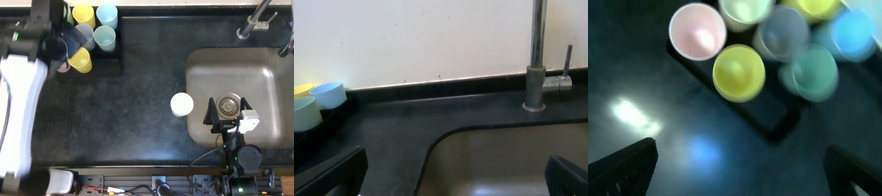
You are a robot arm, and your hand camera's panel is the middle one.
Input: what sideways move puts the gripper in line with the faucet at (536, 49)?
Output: 14 centimetres to the right.
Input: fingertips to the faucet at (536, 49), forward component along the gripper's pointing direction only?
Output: 29 centimetres.
